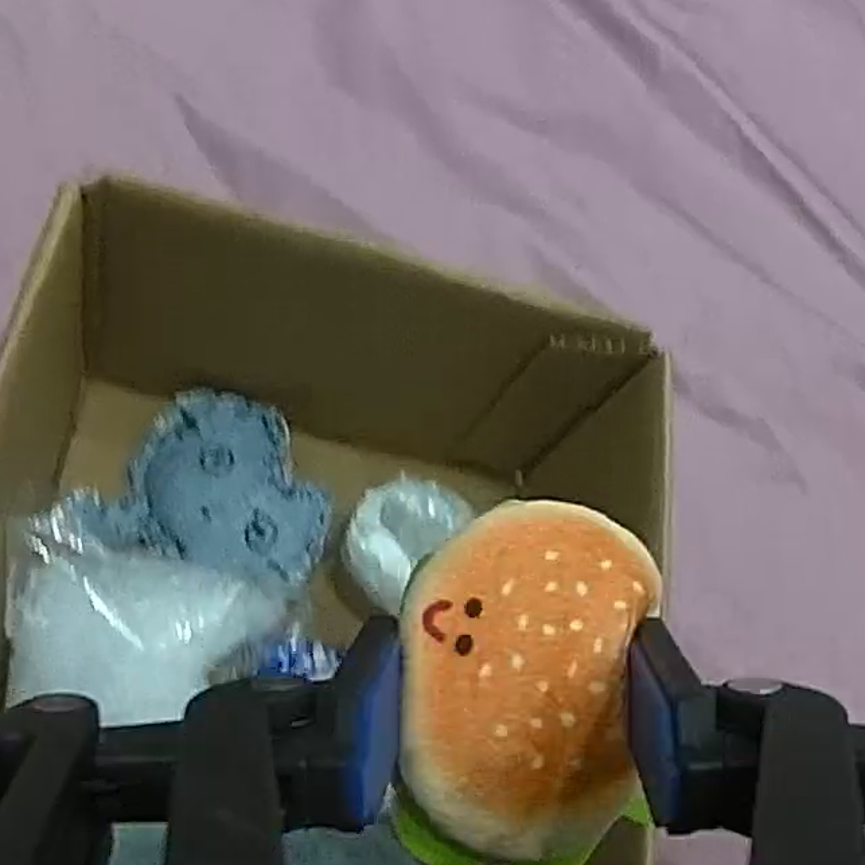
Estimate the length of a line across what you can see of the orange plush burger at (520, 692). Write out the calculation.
True span ≈ 5.5 cm
Opposite edges: (501, 862), (543, 501)
Apparent span = √((543 − 501)² + (862 − 501)²) = 363 px
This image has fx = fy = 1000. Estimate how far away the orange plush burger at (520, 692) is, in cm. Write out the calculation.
Distance from the camera = focal length × true span ÷ apparent span = 1000 × 5.5 ÷ 363 = 15.2 cm
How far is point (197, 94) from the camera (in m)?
0.335
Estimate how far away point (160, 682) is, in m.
0.216
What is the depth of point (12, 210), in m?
0.292
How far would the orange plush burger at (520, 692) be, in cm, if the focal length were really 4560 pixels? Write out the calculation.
Distance from the camera = focal length × true span ÷ apparent span = 4560 × 5.5 ÷ 363 = 69.1 cm
